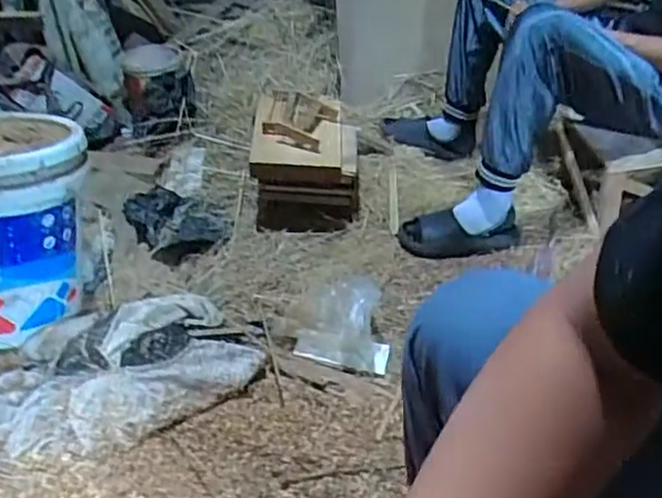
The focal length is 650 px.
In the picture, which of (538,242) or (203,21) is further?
(203,21)

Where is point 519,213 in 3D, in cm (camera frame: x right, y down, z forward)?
(43.0, -8.0, 148.3)

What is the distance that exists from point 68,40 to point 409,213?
110.0cm

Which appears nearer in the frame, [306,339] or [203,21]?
[306,339]

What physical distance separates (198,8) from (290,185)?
3.807 ft

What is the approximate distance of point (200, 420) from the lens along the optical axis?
97.7 cm

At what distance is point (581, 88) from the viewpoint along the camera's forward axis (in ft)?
3.85

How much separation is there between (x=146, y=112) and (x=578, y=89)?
1.12 m

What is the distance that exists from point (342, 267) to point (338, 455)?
473 mm

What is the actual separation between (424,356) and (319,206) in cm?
96.9

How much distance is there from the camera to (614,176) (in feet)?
4.20

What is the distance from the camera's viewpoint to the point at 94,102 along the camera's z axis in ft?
5.36

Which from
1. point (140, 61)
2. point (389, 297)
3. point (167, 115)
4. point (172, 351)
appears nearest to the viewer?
point (172, 351)

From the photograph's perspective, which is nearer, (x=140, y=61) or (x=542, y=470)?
(x=542, y=470)

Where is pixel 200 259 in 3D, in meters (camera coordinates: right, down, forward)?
(-0.265, 0.021, 1.315)

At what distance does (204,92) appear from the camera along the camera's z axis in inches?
69.38

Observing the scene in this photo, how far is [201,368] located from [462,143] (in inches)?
38.63

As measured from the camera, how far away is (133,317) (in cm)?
110.1

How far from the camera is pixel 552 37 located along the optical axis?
3.460 ft

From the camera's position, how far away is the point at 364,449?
961 mm

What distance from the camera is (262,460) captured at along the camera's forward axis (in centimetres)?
95.0

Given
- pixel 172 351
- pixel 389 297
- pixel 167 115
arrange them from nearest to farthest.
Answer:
pixel 172 351
pixel 389 297
pixel 167 115

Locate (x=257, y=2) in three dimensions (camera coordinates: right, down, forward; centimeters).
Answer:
(-24.0, -79.9, 210.6)
